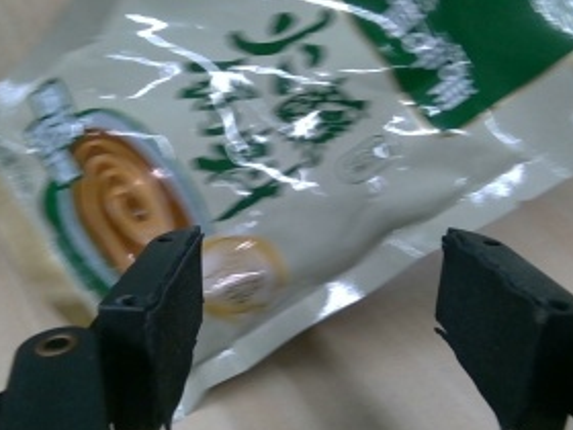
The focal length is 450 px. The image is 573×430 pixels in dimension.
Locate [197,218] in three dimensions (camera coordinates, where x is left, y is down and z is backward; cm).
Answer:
(2.7, 0.1, -13.6)

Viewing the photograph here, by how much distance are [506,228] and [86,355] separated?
0.522ft

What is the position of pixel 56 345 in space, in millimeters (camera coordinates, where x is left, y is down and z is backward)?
(33, 19, -62)

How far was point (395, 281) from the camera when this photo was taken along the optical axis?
164 mm

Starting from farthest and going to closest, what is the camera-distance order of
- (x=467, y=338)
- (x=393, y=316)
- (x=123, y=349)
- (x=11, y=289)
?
(x=11, y=289) > (x=393, y=316) > (x=467, y=338) > (x=123, y=349)

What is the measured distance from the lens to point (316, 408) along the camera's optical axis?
14.2 cm

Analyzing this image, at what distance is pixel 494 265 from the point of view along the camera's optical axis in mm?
81

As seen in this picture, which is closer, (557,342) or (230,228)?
(557,342)

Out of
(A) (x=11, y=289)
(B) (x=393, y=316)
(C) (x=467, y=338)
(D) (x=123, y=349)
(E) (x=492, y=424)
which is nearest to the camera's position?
(D) (x=123, y=349)

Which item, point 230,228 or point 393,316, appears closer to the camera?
point 230,228

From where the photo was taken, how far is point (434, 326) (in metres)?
0.153

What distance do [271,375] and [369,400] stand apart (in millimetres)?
33

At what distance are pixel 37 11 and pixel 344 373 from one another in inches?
12.82

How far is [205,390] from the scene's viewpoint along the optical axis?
0.147 meters

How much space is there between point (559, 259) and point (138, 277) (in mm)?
153

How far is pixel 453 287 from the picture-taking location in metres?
0.093

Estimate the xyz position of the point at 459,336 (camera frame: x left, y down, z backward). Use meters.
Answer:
(-0.036, 0.025, -0.091)

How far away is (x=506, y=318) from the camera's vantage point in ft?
0.247

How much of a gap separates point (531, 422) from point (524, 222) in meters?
0.117

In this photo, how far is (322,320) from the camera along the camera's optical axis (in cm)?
15.9

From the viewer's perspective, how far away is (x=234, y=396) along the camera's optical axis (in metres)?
0.147

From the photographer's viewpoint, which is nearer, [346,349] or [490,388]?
[490,388]

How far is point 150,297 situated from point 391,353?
0.106 metres
